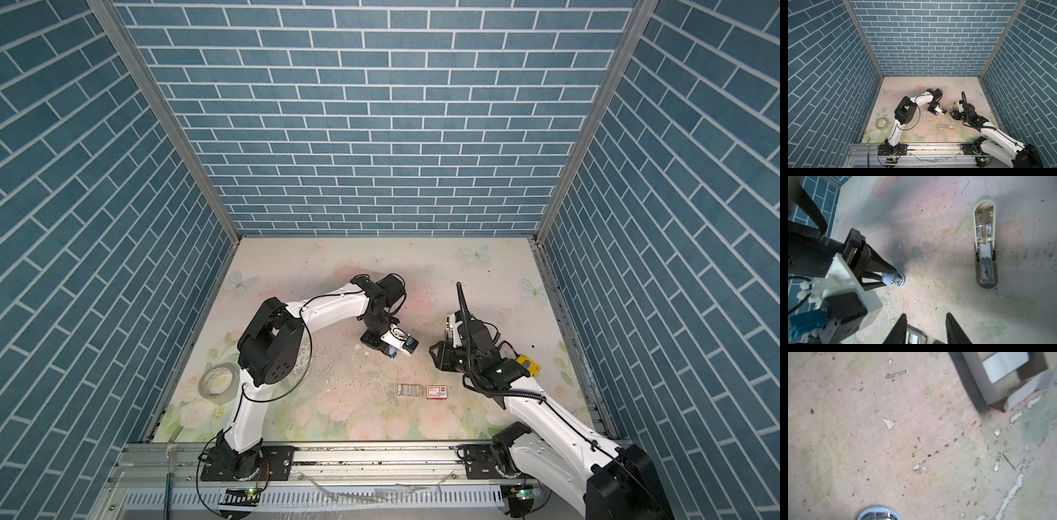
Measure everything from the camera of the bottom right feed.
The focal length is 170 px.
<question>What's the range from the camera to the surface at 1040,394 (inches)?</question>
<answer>~4.9 inches.</answer>
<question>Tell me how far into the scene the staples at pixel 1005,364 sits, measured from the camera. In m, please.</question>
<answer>~0.111 meters.</answer>
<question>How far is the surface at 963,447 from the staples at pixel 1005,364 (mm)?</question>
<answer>~45 millimeters.</answer>
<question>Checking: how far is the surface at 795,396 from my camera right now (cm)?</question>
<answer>~8.7 centimeters.</answer>
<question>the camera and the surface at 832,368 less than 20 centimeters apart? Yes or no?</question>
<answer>Yes.</answer>
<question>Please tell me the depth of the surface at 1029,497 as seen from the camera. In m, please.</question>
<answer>~0.126 meters.</answer>
